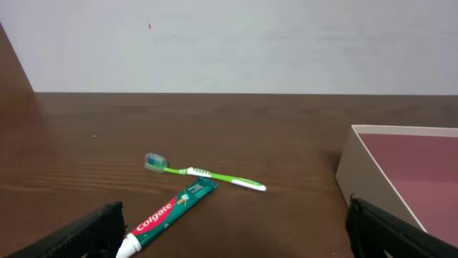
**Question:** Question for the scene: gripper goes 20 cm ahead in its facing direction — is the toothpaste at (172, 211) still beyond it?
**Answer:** Nope

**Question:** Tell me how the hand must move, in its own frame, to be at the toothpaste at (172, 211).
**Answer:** 7.0 cm to the left / 13.8 cm down / 13.6 cm forward

